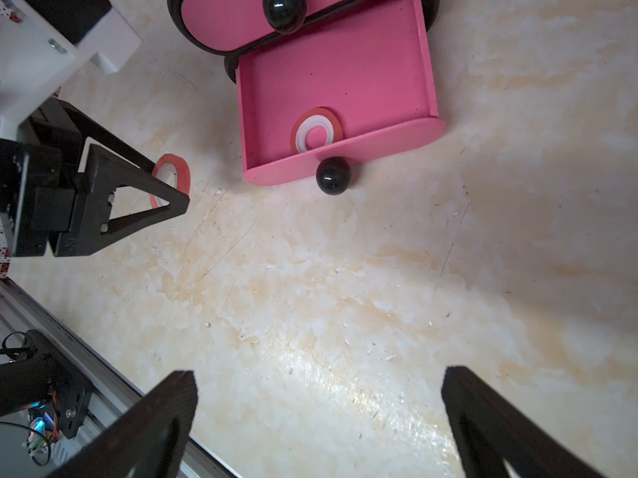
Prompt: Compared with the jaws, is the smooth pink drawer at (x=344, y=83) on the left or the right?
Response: Pretty sure it's right.

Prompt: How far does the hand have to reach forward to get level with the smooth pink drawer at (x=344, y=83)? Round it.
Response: 23 centimetres ahead.

